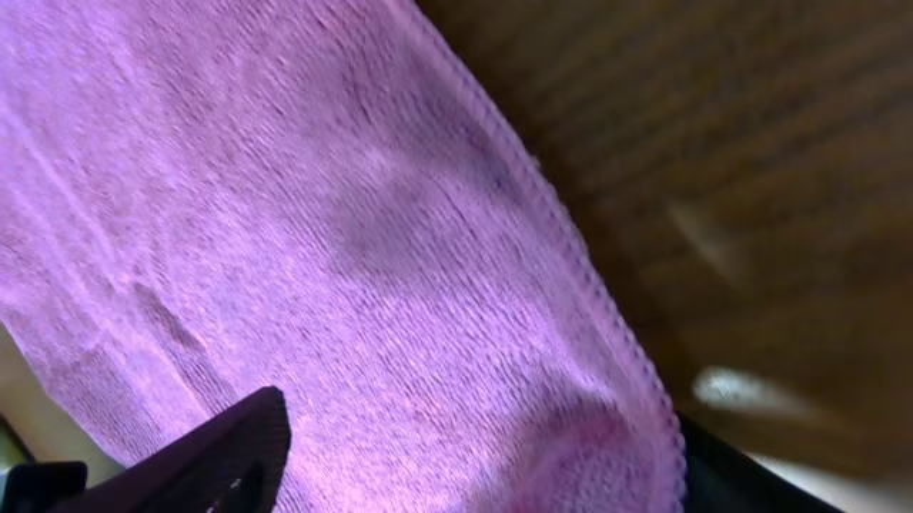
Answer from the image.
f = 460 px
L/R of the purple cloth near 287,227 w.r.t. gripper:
left
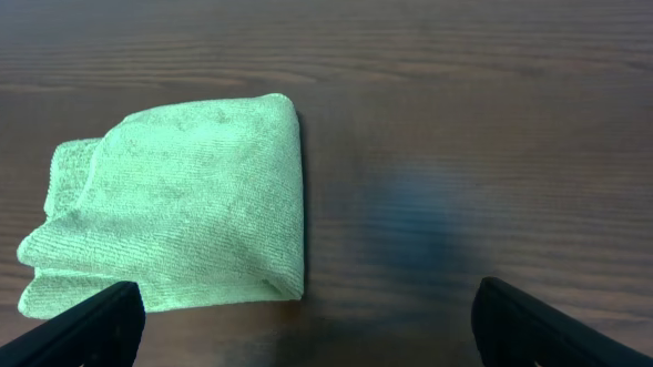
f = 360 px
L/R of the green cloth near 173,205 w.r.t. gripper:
left
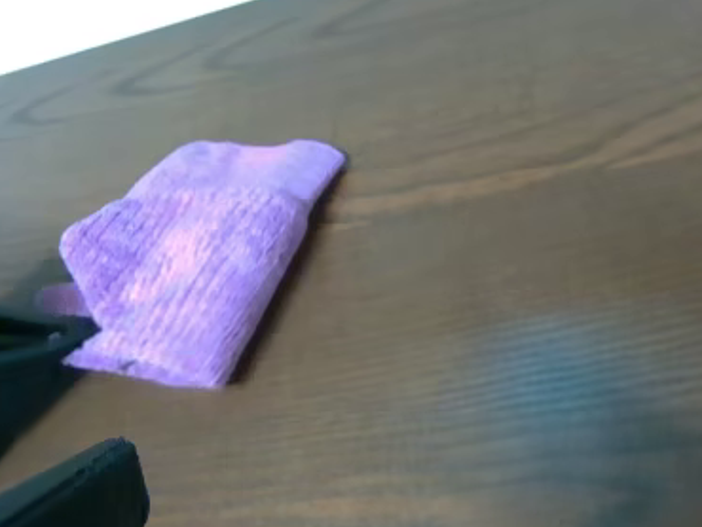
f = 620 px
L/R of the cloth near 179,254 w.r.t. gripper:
left
